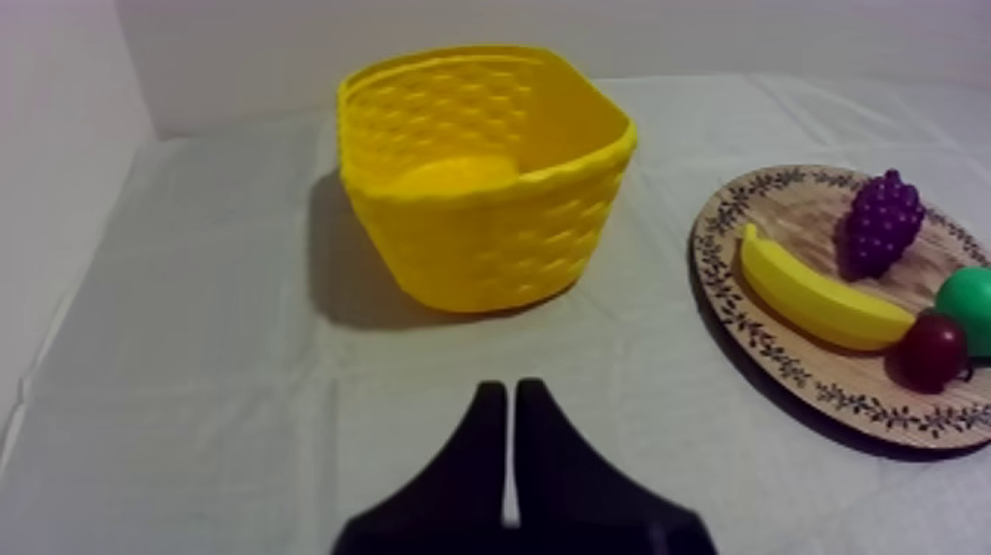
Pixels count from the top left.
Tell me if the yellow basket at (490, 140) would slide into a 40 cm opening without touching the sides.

Yes

